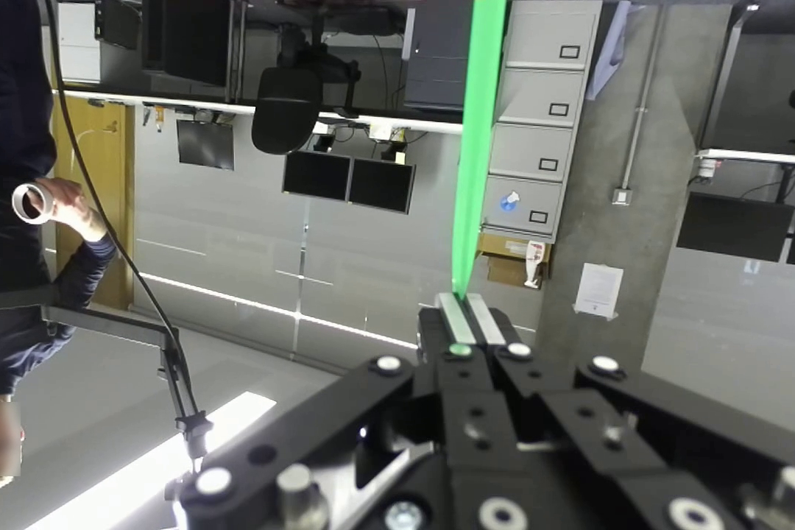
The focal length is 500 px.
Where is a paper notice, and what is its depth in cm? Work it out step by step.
Location: (598, 290)
Opposite edges: (593, 315), (606, 265)
Span in the image = sqrt((606 - 593)^2 + (315 - 265)^2) = 52 px
True span: about 30.5 cm
Depth = focal length * true span / span in the image = 500 * 30.5 / 52 = 293.3 cm
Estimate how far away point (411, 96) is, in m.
2.99
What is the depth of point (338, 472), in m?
0.10
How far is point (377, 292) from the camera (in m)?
3.87
